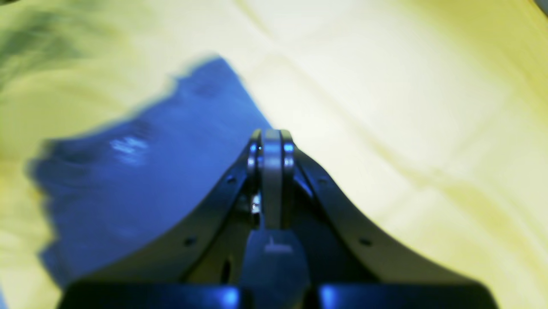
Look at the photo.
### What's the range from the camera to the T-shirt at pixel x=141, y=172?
Around 24.0 cm.

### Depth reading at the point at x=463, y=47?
Around 29.1 cm.

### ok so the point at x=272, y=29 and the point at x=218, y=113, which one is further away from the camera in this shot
The point at x=272, y=29 is more distant.

